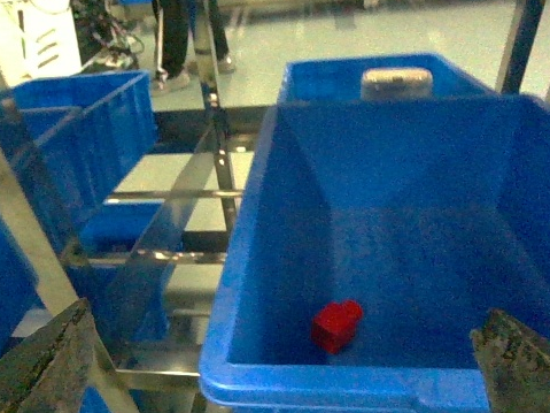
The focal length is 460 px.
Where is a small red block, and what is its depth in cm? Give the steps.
Position in the image: (335, 324)
Opposite edges: (320, 346), (351, 301)
Span in pixels = sqrt((351 - 320)^2 + (346 - 301)^2) = 55 px
Physical span ≈ 5.8 cm
Distance = focal length * physical span / span in pixels = 460 * 5.8 / 55 = 48.5 cm
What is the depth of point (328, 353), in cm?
48.2
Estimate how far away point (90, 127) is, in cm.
78.5
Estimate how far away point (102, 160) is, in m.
0.84
